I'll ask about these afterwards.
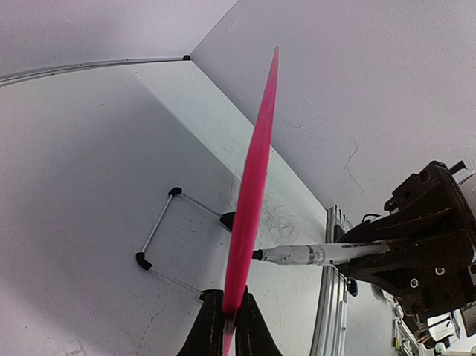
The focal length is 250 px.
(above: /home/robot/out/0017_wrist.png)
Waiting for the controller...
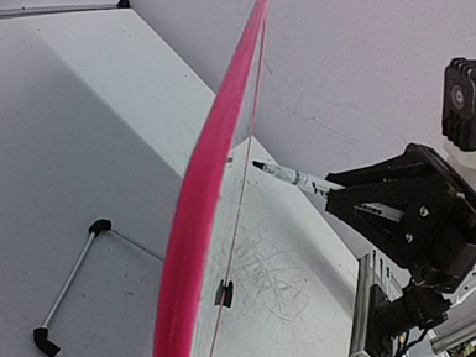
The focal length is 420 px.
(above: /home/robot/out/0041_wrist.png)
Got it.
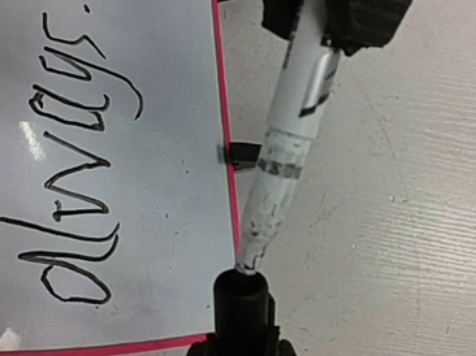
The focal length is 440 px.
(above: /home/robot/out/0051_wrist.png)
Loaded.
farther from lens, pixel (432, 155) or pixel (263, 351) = Pixel (432, 155).
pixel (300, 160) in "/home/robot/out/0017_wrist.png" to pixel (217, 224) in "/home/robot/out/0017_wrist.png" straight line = 490 millimeters.
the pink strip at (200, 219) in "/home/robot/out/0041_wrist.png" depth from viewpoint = 66 millimeters.
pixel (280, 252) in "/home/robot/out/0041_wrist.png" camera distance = 633 millimeters.
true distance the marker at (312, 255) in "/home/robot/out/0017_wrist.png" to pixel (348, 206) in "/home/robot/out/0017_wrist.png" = 836 millimeters.
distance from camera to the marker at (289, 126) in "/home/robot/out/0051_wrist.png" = 77 millimeters.
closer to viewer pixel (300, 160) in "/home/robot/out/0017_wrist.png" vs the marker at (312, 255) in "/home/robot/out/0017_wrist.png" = The marker at (312, 255) in "/home/robot/out/0017_wrist.png".
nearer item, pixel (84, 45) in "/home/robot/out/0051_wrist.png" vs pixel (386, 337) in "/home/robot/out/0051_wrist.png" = Pixel (84, 45) in "/home/robot/out/0051_wrist.png".
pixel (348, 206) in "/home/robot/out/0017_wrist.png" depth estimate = 832 millimeters.
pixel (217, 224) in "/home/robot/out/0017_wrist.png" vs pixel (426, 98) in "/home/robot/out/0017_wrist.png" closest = Pixel (217, 224) in "/home/robot/out/0017_wrist.png".
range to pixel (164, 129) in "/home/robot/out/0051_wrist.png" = 275 millimeters.
